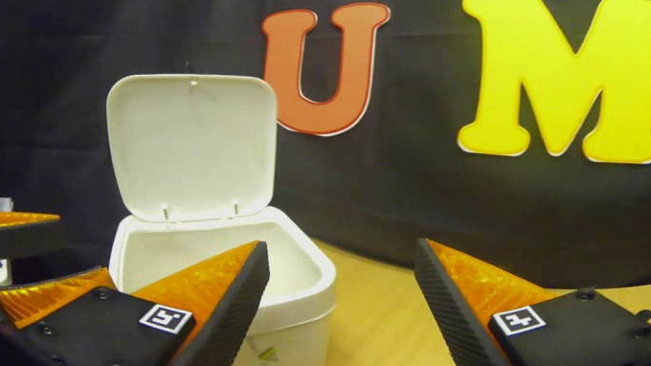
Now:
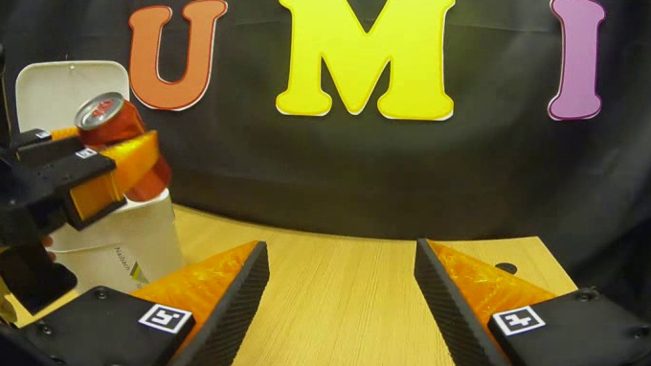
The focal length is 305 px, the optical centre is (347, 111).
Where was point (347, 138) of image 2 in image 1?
[542, 184]
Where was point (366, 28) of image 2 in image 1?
[574, 47]
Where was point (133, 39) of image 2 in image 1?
[268, 48]
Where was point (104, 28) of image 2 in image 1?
[232, 34]
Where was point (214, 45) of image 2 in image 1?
[375, 59]
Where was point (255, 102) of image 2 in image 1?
[425, 132]
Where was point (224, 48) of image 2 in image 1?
[387, 63]
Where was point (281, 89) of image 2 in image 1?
[467, 120]
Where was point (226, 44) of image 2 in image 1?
[389, 59]
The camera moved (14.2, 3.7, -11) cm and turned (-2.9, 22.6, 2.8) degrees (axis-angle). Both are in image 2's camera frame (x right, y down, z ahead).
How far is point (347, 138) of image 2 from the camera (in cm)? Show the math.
Same point in image 1: (542, 184)
Lens distortion: too large to triangulate
Estimated depth ≈ 61.5 cm
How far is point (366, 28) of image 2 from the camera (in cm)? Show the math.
Same point in image 1: (574, 47)
Lens distortion: too large to triangulate
Estimated depth ≈ 58.3 cm
